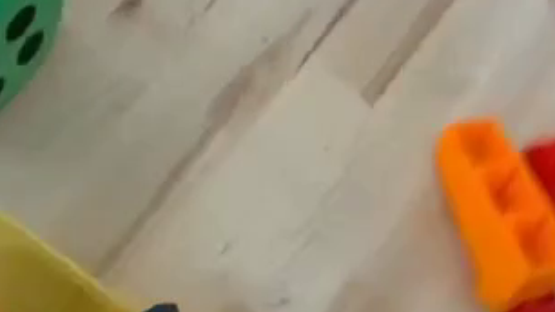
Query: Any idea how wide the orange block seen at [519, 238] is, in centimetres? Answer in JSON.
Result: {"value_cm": 4.8}
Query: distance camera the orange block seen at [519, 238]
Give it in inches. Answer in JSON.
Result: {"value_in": 11.5}
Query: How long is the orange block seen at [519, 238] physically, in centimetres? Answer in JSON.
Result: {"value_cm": 9.9}
